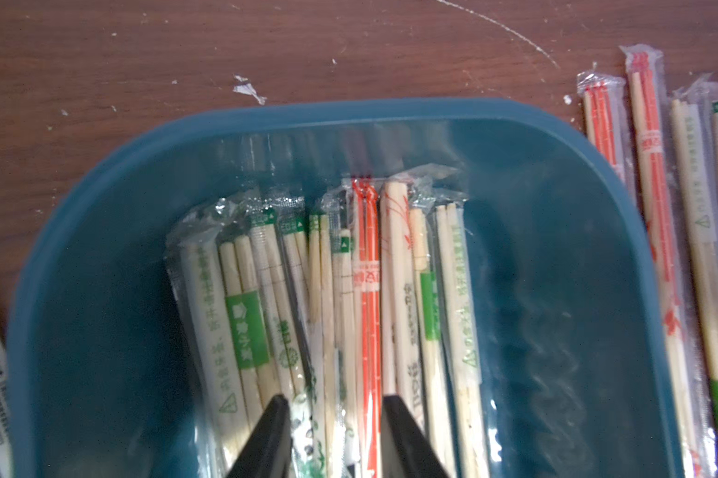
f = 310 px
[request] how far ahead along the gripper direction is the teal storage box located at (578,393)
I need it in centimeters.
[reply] 1.1 cm
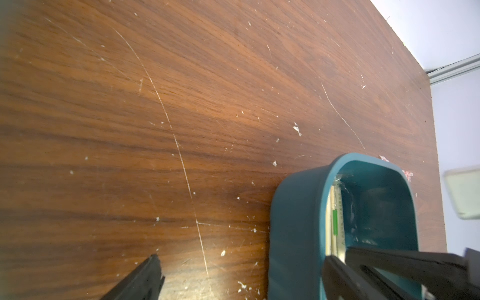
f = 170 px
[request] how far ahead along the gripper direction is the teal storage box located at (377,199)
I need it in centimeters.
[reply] 10.0 cm
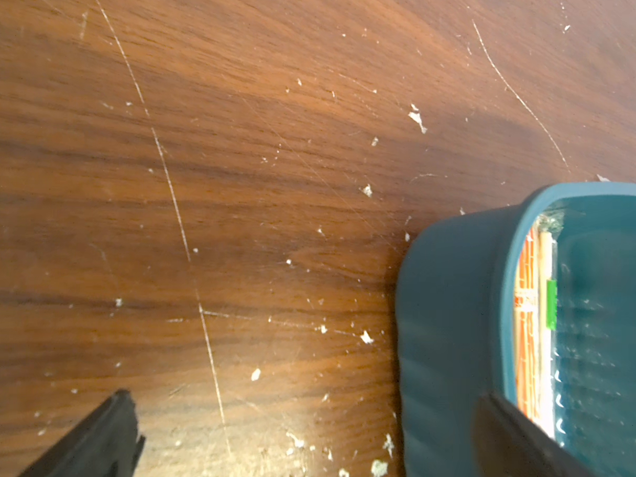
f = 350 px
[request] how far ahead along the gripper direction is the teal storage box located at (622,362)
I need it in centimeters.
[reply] 8.5 cm
